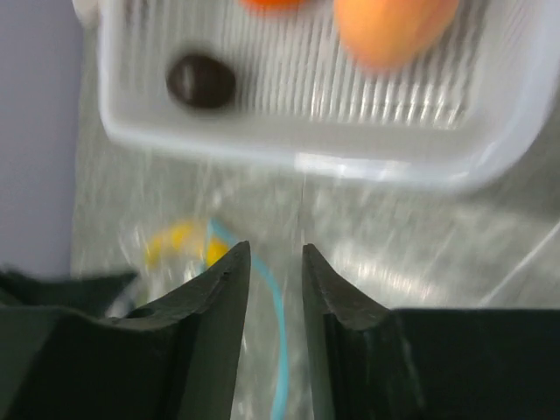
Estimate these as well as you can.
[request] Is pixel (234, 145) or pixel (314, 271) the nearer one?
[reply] Pixel (314, 271)
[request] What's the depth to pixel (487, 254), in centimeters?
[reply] 22.4 cm
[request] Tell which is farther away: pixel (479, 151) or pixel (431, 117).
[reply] Pixel (431, 117)
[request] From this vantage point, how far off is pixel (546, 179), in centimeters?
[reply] 20.3 cm
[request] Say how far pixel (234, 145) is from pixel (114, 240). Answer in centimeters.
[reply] 41.2 cm
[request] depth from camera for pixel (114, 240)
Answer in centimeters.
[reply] 54.0 cm
